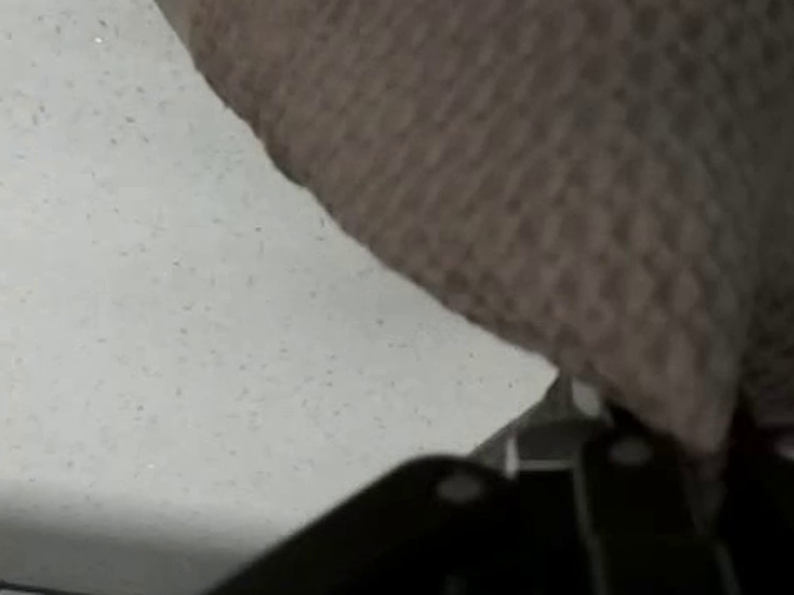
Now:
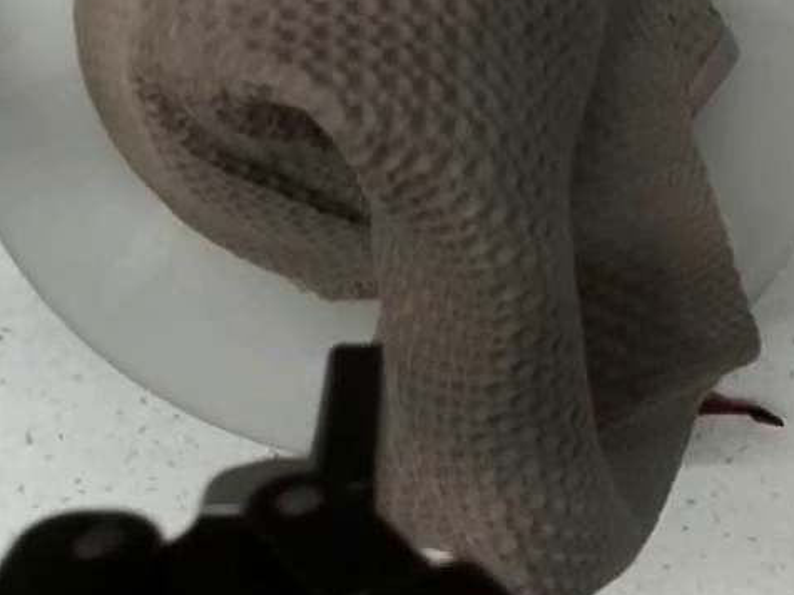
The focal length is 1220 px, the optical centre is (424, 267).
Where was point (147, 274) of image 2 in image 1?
out of view
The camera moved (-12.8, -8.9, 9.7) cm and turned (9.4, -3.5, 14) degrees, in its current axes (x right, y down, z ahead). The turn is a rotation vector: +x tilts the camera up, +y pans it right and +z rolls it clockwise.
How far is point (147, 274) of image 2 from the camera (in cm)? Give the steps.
Match in image 1: out of view, so can't triangulate
Estimated depth ~ 30.0 cm
